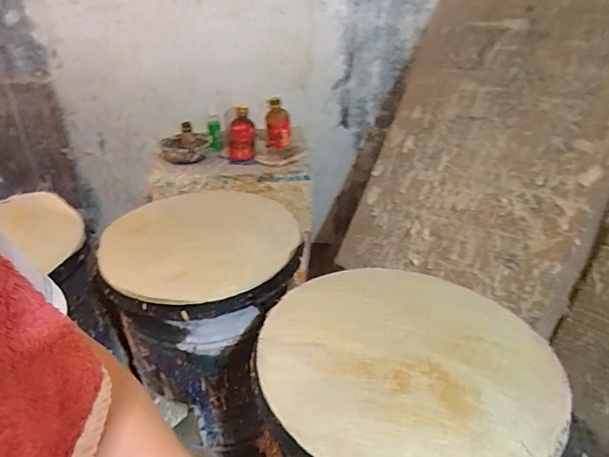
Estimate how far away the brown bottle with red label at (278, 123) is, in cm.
122.7
